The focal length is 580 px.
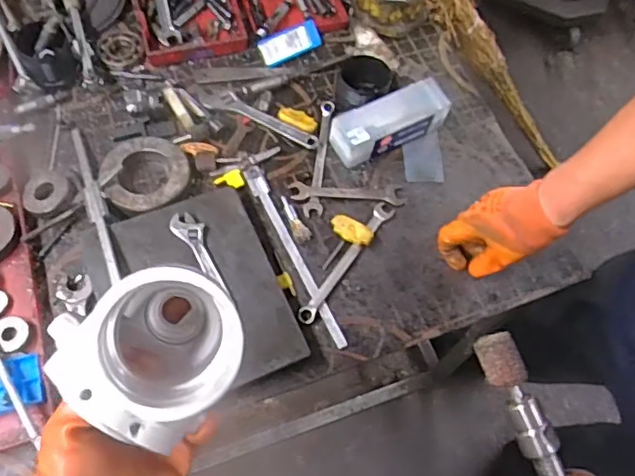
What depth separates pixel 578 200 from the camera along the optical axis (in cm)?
64.8

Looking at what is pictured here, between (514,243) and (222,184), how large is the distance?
1.261 feet

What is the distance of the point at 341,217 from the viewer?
0.78 metres

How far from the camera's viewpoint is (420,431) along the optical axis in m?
1.52

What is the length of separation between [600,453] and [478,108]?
778mm

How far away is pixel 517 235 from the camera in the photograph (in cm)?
67.6

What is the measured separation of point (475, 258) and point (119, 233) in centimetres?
45.4

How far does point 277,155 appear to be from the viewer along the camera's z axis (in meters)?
0.82

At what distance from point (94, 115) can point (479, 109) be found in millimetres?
584

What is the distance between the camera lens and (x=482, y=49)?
141.6cm

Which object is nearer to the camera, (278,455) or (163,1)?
(163,1)

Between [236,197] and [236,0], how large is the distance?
14.72 inches

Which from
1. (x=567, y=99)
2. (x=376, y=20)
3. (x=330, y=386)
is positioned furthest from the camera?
(x=567, y=99)

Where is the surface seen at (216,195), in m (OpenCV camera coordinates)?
(-0.135, -0.056, 0.770)

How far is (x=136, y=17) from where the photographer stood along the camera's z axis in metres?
0.92

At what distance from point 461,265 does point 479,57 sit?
2.811 feet

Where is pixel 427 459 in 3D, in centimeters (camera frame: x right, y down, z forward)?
(28.8, 58.0, 150.8)

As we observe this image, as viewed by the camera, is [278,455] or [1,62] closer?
[1,62]

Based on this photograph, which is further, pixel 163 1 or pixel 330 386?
pixel 330 386

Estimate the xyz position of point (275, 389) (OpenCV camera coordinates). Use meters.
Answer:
(-0.049, 0.177, 0.675)

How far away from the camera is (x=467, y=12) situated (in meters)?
1.31

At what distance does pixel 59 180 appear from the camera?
0.78 meters

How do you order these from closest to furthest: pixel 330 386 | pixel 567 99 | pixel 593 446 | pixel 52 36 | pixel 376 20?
pixel 52 36 < pixel 376 20 < pixel 593 446 < pixel 330 386 < pixel 567 99
